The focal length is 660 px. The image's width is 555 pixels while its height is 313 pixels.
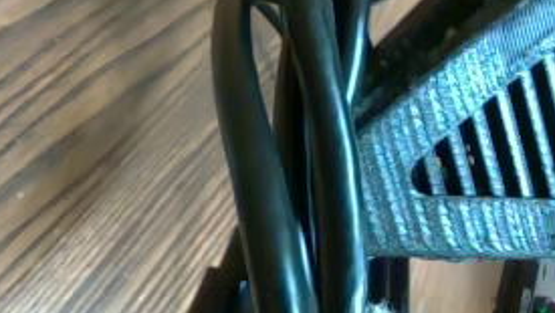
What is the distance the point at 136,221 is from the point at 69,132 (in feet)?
0.111

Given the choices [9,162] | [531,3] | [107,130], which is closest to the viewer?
[531,3]

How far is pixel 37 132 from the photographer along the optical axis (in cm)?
16.9

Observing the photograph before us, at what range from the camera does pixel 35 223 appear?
167mm

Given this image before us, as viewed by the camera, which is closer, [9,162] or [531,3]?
[531,3]

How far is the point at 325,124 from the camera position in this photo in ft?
0.262

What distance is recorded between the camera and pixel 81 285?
0.584ft

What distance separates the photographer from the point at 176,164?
0.688ft

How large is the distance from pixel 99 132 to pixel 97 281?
4.1 centimetres

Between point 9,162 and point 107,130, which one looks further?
point 107,130

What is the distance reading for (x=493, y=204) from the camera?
10.1 centimetres

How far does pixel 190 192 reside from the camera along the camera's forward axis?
215 mm

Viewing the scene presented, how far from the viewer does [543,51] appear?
9.8 cm

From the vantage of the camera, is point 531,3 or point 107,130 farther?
point 107,130

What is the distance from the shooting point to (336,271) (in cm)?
7.7

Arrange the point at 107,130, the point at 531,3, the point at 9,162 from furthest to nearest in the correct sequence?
the point at 107,130, the point at 9,162, the point at 531,3

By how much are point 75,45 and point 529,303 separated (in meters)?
0.403

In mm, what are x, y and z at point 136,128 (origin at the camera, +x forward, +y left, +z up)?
(196, 41, 8)

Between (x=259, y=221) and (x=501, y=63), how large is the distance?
1.92 inches

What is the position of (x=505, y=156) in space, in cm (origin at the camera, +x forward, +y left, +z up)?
(10.2, -3.6, 0.0)

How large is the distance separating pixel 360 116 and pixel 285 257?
0.039 m

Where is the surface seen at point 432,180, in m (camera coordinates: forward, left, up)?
(0.100, -0.024, -0.004)

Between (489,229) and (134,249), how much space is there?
0.120 meters
